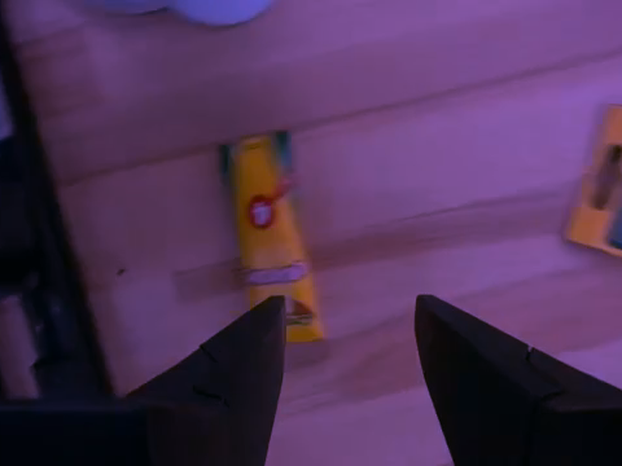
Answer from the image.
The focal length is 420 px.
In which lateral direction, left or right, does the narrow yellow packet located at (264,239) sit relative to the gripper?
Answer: Left, I think.
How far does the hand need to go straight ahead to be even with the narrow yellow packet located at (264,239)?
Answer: Still 7.9 centimetres.
